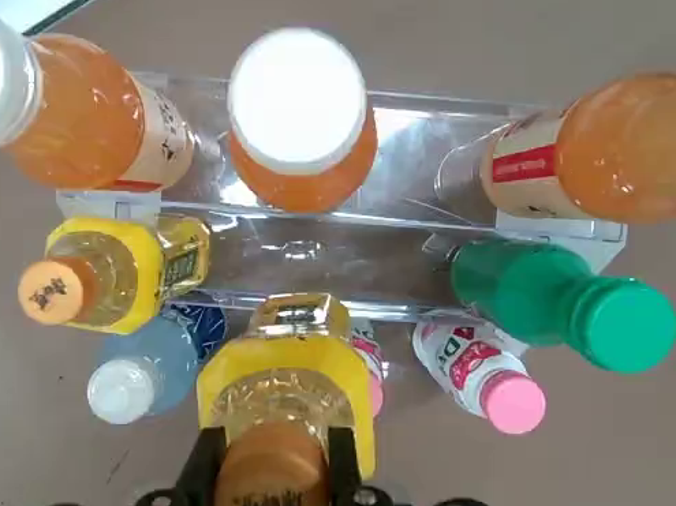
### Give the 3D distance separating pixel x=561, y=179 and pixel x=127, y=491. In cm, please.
~52.7 cm

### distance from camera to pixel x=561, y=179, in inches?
Close to 9.7 in.

